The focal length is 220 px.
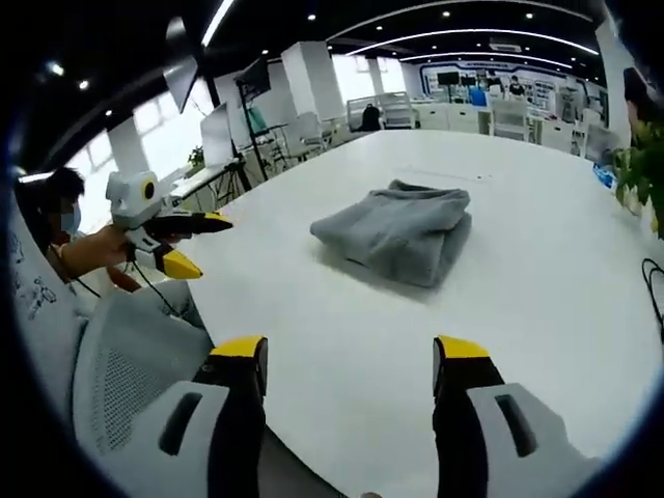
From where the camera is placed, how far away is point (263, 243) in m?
0.414

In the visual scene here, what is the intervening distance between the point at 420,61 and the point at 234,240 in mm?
7433

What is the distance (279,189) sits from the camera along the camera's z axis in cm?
66.5

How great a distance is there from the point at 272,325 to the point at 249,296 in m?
0.075

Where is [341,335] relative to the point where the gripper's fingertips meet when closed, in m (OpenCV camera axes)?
(-0.012, 0.046, 0.094)

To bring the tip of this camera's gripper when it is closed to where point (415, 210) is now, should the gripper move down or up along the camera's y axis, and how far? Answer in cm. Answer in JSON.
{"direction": "up", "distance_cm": 10.1}

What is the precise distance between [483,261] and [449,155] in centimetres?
49.5

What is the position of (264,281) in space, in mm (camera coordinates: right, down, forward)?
(-122, 62, 322)

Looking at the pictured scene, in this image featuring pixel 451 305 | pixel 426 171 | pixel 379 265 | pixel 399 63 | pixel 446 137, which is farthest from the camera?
pixel 399 63

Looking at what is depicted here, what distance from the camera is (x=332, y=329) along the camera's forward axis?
0.755 feet

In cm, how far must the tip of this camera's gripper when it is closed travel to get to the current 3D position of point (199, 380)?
9.6

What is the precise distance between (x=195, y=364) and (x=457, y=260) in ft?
1.222

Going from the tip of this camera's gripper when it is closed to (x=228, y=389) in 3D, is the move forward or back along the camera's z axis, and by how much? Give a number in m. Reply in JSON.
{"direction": "back", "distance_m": 0.070}

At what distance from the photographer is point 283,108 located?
4262 mm

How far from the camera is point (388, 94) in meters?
2.551

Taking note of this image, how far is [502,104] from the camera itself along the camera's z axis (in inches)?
66.33

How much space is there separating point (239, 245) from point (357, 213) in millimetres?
268

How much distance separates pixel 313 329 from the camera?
23.5 cm

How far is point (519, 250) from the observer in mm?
242

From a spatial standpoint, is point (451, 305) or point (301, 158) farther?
point (301, 158)

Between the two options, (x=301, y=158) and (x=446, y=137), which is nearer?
(x=446, y=137)

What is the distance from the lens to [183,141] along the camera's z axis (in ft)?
10.482

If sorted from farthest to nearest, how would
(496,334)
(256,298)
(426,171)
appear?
(426,171) → (256,298) → (496,334)

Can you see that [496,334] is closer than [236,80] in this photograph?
Yes

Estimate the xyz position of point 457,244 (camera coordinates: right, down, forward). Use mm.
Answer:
(166, 3, 289)

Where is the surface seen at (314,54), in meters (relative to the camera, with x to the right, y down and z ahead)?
(-0.583, -3.962, 3.339)

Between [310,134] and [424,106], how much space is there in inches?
74.70
